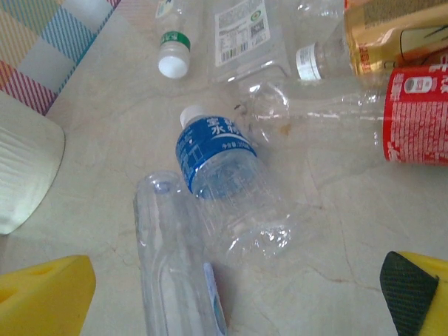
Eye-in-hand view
* **required lateral move for the gold bottle at 414,25:** right
* **fingers to the red-labelled bottle at 429,117 forward along the tool axis:** 8.5 centimetres
* **the red-labelled bottle at 429,117 left or right of hand:** right
* **the blue-labelled bottle at 222,181 lateral offset from the fingertips:** left by 1.1 centimetres
* **Cam view up-or-down from the gripper's centerline for the red-labelled bottle at 429,117:** up
